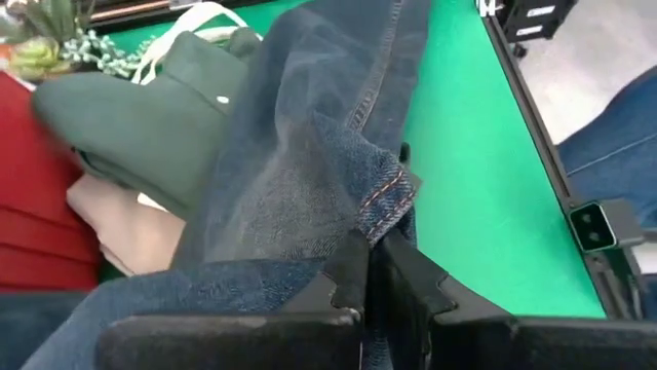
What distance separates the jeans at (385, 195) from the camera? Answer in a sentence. The estimated depth of the jeans at (385, 195) from the camera is 11.0 cm.
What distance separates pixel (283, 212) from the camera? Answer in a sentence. The estimated depth of pixel (283, 212) from the camera is 16.5 cm.
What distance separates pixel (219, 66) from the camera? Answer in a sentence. The estimated depth of pixel (219, 66) from the camera is 36.4 cm.
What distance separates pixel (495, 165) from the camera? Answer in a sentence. The estimated depth of pixel (495, 165) from the camera is 38.2 cm.
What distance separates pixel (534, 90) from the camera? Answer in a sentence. The estimated depth of pixel (534, 90) from the camera is 121.3 cm.
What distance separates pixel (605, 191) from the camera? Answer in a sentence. The estimated depth of pixel (605, 191) from the camera is 47.3 cm.
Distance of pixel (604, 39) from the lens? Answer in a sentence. In this image, the depth of pixel (604, 39) is roughly 127.8 cm.
